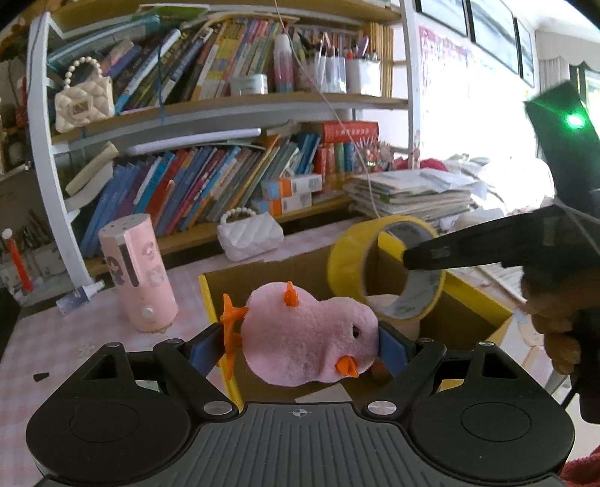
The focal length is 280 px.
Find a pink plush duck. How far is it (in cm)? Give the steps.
Position in the image: (307, 337)
Endpoints: (240, 333), (378, 333)
Span in pixels = 378 - 240 = 138 px
Actual span ≈ 6.3 cm
Distance = focal length · actual span / span in pixels = 280 · 6.3 / 138 = 12.8 cm
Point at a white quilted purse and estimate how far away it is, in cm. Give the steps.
Position in the image: (251, 236)
Endpoints: (218, 240), (276, 221)
Span in pixels = √((276 - 218)² + (240 - 221)²) = 61 px
Actual span ≈ 12.9 cm
Distance = focal length · actual span / span in pixels = 280 · 12.9 / 61 = 59.2 cm
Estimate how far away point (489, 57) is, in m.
1.227
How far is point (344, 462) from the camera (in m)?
0.043
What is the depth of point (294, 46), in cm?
53.4
